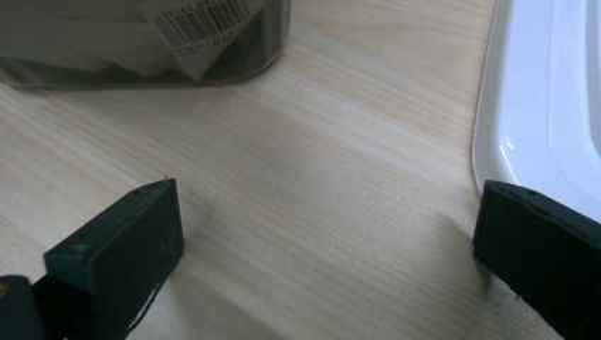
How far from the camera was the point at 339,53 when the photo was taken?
0.443 ft

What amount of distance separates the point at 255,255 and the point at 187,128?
56mm

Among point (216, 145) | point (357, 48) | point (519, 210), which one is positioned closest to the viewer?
point (519, 210)

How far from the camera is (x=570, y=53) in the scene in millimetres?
129

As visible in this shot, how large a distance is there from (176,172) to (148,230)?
4.6 centimetres

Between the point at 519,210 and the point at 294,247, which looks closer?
the point at 519,210

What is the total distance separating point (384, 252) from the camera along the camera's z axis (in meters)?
0.096

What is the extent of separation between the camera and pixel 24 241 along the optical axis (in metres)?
0.097

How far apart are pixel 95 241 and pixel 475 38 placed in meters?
0.161

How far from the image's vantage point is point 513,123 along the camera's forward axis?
0.349ft

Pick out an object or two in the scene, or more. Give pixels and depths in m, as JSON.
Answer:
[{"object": "light wooden table", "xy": [319, 177], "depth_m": 0.108}, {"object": "white plastic lid", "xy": [546, 92], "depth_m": 0.113}]

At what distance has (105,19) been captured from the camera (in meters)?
0.091

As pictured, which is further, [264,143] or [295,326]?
[264,143]

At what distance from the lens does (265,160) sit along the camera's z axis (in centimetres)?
11.1

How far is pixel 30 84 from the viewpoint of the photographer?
4.73 inches

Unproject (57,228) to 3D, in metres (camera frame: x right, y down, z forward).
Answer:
(-0.079, 0.019, 0.099)

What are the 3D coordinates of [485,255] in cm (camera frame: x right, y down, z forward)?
(5.1, 2.4, 8.4)
